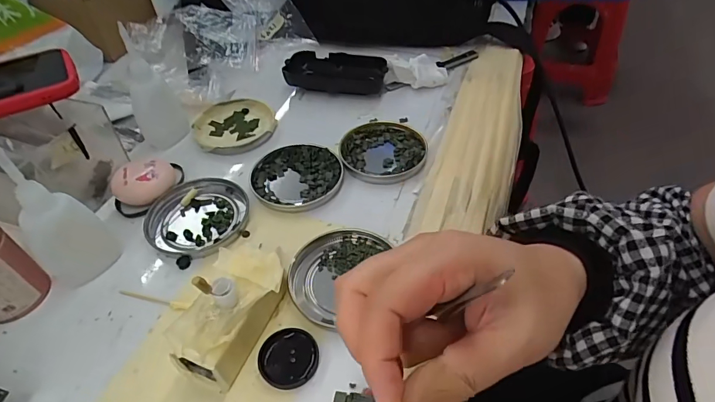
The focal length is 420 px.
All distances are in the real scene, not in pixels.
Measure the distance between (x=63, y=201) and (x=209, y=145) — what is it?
0.470ft

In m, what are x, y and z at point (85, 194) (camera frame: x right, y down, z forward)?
(-0.224, -0.005, 0.353)

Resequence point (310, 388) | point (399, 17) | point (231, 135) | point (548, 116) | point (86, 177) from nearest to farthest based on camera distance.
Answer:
point (310, 388)
point (86, 177)
point (231, 135)
point (399, 17)
point (548, 116)

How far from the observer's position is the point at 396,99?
1.492 ft

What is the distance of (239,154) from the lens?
40.6 cm

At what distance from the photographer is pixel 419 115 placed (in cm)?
43.3

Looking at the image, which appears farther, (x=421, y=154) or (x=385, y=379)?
(x=421, y=154)

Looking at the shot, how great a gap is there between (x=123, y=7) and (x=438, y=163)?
452 mm

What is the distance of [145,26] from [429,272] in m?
0.531

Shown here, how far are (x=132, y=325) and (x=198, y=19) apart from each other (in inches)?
15.38

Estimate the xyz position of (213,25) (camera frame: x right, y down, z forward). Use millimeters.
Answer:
(-176, -215, 522)

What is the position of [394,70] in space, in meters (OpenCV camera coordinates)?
(0.041, -0.144, 0.467)

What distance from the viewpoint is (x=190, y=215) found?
0.353 metres

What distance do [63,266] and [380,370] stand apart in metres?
0.257

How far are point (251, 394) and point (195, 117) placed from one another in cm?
28.7

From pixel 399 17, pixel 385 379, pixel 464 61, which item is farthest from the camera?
pixel 399 17

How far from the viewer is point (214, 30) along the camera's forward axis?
1.700 ft

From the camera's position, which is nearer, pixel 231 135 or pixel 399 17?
pixel 231 135

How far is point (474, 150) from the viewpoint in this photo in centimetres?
38.6

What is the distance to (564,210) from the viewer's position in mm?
237

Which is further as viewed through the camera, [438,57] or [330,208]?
[438,57]

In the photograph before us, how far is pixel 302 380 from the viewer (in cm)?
25.0

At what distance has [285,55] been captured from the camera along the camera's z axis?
0.532 m
